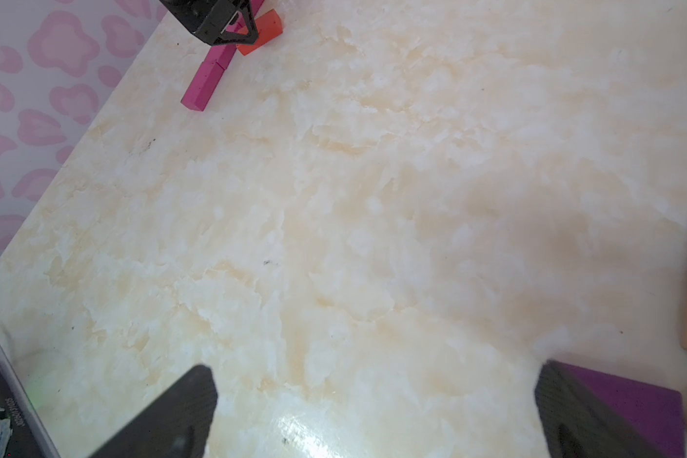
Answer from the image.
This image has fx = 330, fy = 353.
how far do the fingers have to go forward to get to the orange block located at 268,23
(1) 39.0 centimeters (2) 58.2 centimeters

(1) 39.0 centimeters

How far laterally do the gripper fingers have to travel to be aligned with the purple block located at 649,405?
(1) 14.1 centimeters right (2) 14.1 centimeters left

(1) 14.1 centimeters right

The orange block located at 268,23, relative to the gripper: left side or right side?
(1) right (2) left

(2) left

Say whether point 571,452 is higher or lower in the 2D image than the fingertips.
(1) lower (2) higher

(1) lower

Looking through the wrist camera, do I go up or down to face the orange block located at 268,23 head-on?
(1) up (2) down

(1) up

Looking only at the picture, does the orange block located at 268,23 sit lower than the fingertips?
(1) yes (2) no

(2) no

